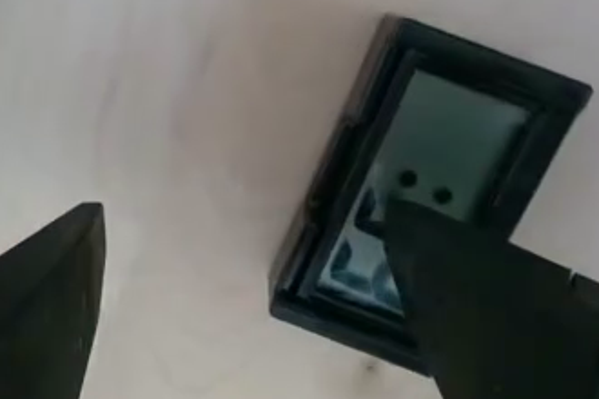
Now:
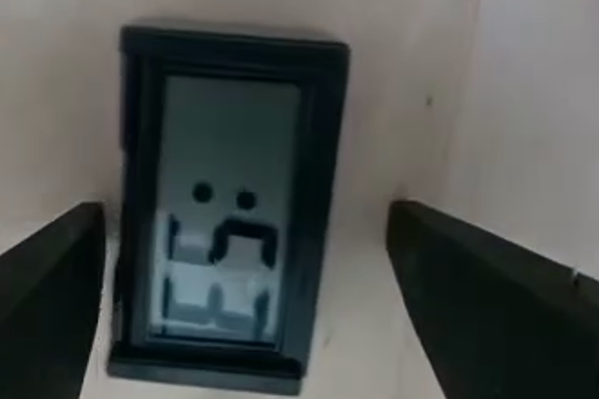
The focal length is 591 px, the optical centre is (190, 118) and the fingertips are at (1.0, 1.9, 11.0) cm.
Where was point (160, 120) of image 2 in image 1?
[398, 104]
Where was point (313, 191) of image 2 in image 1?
[501, 206]
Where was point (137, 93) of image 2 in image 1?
[390, 74]
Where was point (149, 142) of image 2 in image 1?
[384, 119]
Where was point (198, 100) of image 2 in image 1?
[433, 97]
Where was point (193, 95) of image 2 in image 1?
[429, 91]
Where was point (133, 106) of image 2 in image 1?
[383, 84]
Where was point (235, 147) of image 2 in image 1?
[447, 148]
